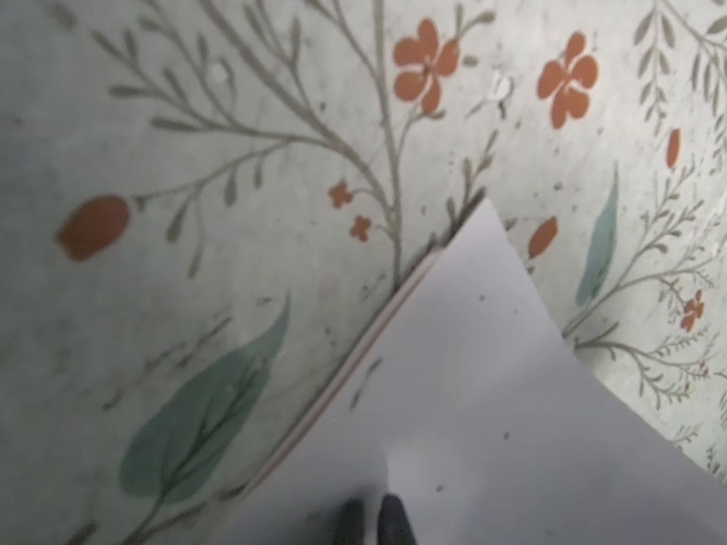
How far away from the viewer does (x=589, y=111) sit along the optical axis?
0.10 metres

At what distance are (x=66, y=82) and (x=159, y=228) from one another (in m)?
0.02

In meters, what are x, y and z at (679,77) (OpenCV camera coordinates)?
(0.075, -0.043, 0.116)

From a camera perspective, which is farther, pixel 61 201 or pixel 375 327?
pixel 375 327

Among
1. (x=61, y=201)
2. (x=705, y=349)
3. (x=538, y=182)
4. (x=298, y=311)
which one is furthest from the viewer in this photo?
(x=705, y=349)

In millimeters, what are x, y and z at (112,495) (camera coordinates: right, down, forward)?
(-34, 28, 70)

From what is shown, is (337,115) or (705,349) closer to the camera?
(337,115)

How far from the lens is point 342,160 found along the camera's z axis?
0.07 meters

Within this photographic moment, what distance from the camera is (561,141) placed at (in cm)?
9.9

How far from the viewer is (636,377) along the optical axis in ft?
0.50

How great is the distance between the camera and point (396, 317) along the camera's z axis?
88 mm

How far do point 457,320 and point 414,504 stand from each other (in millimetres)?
37

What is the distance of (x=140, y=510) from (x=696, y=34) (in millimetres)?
144

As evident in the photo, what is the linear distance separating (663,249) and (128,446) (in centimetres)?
13.7

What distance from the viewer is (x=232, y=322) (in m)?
0.07

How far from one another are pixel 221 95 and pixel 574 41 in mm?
68

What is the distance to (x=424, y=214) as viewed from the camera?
3.35 inches

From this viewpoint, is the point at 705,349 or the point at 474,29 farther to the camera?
the point at 705,349

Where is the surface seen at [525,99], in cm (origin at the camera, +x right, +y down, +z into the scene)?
(3.0, -3.0, 9.0)

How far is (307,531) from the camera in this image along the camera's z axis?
9.1 cm

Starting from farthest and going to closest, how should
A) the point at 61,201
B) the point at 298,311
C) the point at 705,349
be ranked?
the point at 705,349 → the point at 298,311 → the point at 61,201

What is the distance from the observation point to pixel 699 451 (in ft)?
0.69

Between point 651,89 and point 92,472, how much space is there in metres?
0.13
